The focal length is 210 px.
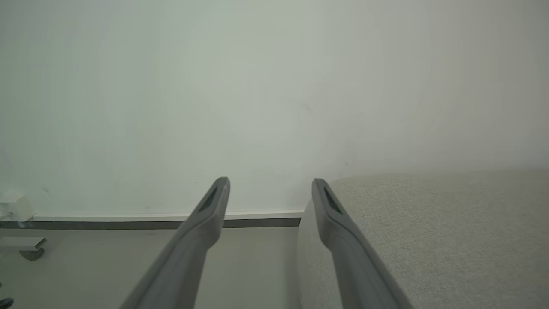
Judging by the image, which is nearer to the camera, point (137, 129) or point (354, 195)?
point (354, 195)

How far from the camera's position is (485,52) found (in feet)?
1.662

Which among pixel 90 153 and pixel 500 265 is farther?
pixel 90 153

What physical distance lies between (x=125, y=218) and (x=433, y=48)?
3.556 feet

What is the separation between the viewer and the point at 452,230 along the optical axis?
25.7 centimetres

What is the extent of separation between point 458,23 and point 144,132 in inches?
34.40

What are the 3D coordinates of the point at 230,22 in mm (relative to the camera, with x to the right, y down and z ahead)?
(-105, -349, 487)

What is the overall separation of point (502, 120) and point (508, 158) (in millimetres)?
149

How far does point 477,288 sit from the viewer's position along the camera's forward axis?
196mm

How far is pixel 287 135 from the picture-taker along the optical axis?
0.619 meters

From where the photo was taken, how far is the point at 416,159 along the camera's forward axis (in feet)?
2.155

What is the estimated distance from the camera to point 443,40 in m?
0.499

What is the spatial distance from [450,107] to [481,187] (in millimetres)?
370

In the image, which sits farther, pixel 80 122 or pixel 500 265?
pixel 80 122

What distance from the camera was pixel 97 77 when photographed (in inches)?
21.22

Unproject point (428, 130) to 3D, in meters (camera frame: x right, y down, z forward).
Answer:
(0.455, -0.118, 0.610)

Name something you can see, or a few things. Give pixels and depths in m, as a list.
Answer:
- cushion (429, 231): 0.264 m

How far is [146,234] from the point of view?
30.15 inches
